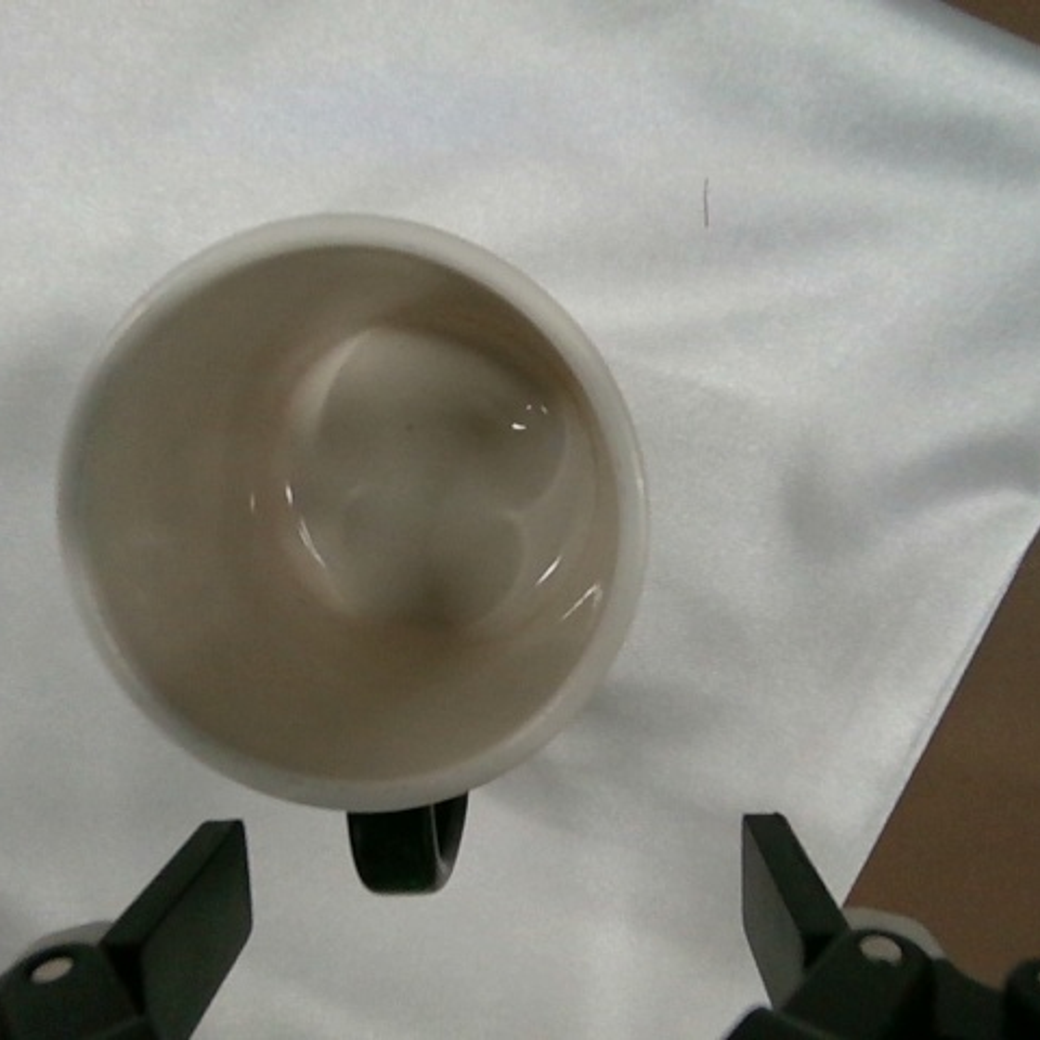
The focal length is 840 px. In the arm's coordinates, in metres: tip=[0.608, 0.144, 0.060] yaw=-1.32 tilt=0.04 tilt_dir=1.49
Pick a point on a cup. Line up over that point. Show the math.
Cup: at (354, 499)
Spot straight below the gripper: (517, 732)
Offset right in the picture: about -0.040 m
Offset up in the picture: about 0.061 m
Picture right, in the arm's axes = (cos(yaw), sin(yaw)) = (cos(-1.32), sin(-1.32)) = (0.248, -0.969)
Picture up, in the arm's axes = (-sin(yaw), cos(yaw)) = (0.969, 0.248)
Move = offset right * picture right + offset up * picture up = -0.040 * (0.248, -0.969) + 0.061 * (0.969, 0.248) = (0.049, 0.054) m
New position = tip + move = (0.608, 0.144) + (0.049, 0.054) = (0.657, 0.198) m
Length of the move = sqrt(0.049^2 + 0.054^2) = 0.073 m
Lined up before moving (within 0.02 m)? 0.073 >= 0.02, so no
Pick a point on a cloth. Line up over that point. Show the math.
Cloth: at (863, 243)
Spot straight below the gripper: (517, 732)
Offset right in the picture: about 0.086 m
Offset up in the picture: about 0.122 m
Picture right, in the arm's axes = (cos(yaw), sin(yaw)) = (cos(-1.32), sin(-1.32)) = (0.248, -0.969)
Picture up, in the arm's axes = (-sin(yaw), cos(yaw)) = (0.969, 0.248)
Move = offset right * picture right + offset up * picture up = 0.086 * (0.248, -0.969) + 0.122 * (0.969, 0.248) = (0.140, -0.053) m
New position = tip + move = (0.608, 0.144) + (0.140, -0.053) = (0.748, 0.091) m
Length of the move = sqrt(0.140^2 + (-0.053)^2) = 0.150 m
Lined up before moving (within 0.02 m)? 0.150 >= 0.02, so no
